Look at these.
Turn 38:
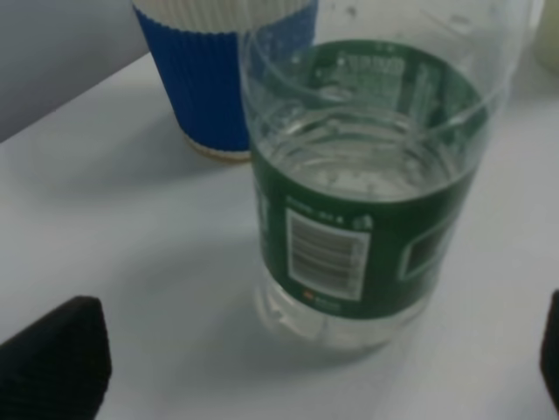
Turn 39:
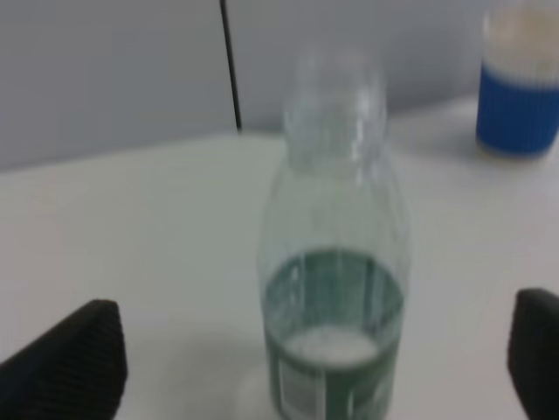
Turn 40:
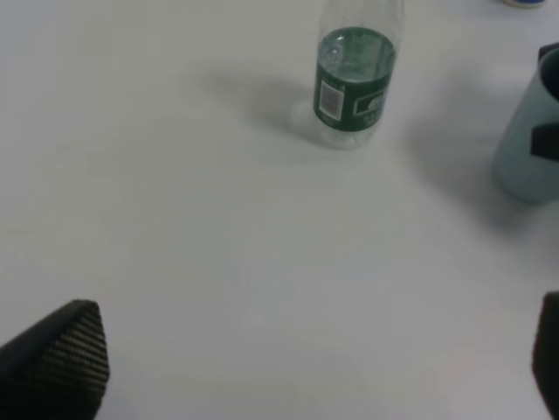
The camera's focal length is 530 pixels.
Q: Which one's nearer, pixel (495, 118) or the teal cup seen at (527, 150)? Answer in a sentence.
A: The teal cup seen at (527, 150) sits closer.
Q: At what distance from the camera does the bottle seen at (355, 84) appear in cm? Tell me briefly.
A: About 34.0 cm from the camera.
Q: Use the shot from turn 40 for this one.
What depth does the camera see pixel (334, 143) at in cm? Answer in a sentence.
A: It's about 39.6 cm away.
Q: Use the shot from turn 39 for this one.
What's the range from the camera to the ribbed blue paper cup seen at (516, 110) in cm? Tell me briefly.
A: Somewhere near 38.8 cm.
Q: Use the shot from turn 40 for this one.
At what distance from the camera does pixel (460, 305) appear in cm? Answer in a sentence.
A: Its depth is about 33.1 cm.
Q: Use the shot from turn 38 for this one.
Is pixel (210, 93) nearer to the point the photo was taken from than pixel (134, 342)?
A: No.
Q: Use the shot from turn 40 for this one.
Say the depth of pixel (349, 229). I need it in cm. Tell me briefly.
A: 36.2 cm or so.
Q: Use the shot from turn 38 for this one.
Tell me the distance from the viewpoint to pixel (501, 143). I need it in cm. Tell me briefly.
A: Around 25.6 cm.
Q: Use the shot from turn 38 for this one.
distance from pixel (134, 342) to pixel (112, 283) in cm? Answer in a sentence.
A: I'd say 2.9 cm.
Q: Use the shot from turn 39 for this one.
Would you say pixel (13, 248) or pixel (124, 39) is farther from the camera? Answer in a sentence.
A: The more distant is pixel (124, 39).
